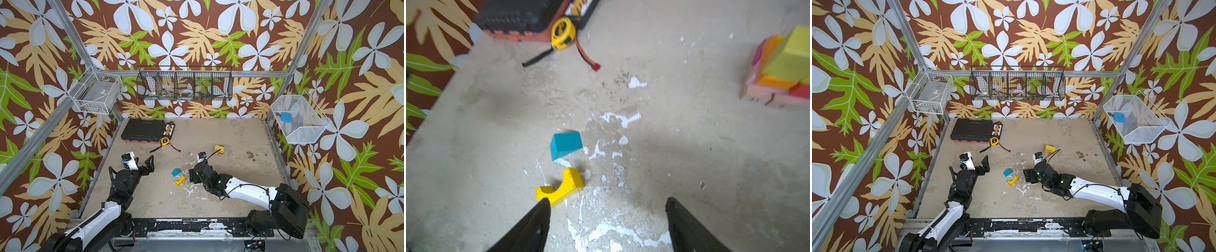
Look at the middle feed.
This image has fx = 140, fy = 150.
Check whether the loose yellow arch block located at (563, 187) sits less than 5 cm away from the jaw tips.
no
